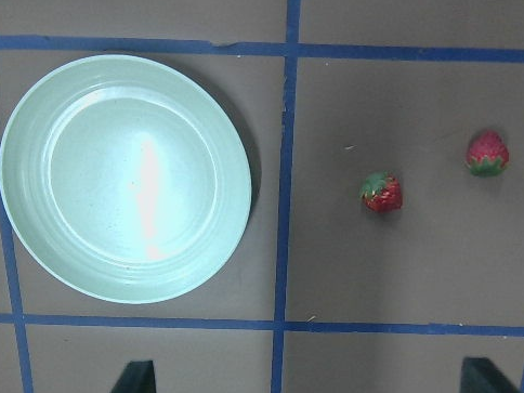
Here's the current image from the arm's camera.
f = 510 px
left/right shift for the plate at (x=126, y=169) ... Left 14 centimeters.
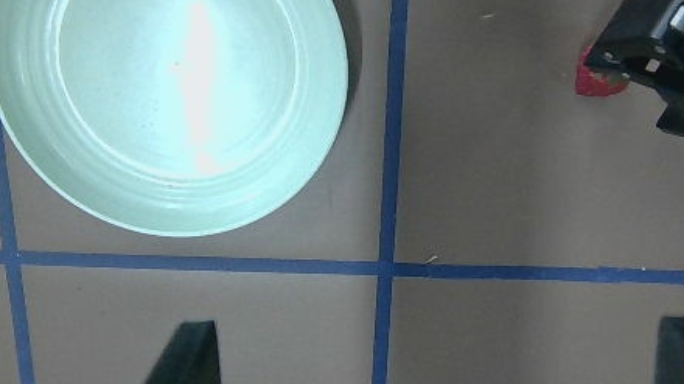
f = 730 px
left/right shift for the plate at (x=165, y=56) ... Left 14 centimeters.
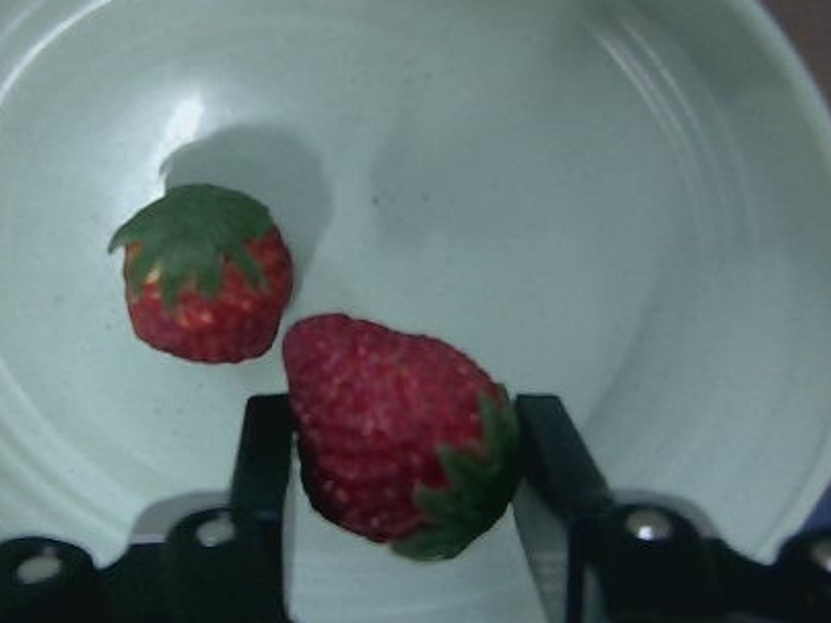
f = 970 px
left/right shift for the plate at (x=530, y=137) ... Right 2 centimeters.
